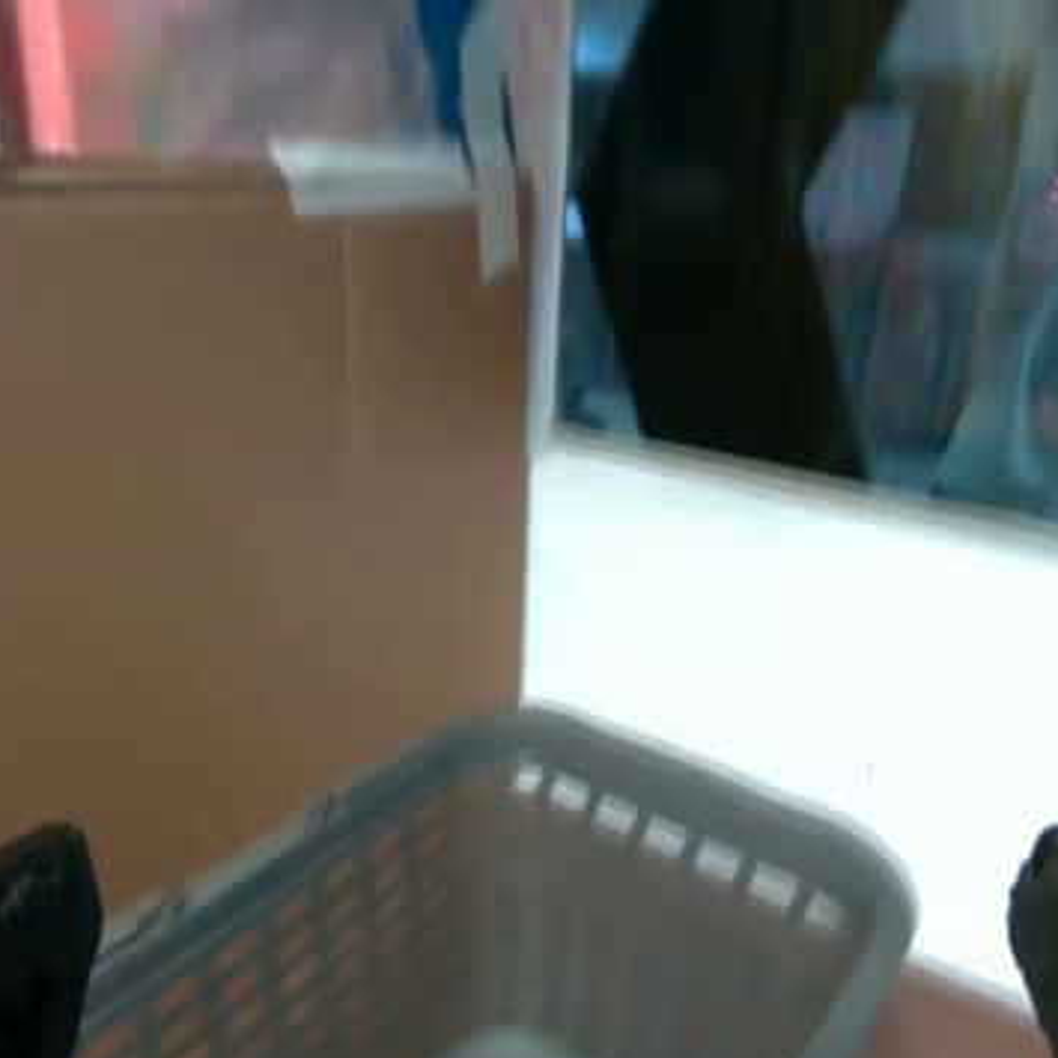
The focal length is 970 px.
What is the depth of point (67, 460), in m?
0.509
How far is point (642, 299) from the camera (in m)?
0.828
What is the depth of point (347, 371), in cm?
66.2
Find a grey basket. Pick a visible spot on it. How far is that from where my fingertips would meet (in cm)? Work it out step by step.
Where the fingertips would meet: at (538, 879), depth ~ 9.5 cm
Grey basket: at (552, 907), depth ~ 63.4 cm
Ahead = object depth - fingertip depth = 63.4 - 9.5 = 53.9 cm
Right of the fingertips ~ 0.4 cm
Down from the fingertips ~ 20.9 cm
Straight-line distance = sqrt(ahead**2 + right**2 + down**2) = sqrt(53.9**2 + 0.4**2 + 20.9**2) = 57.8 cm
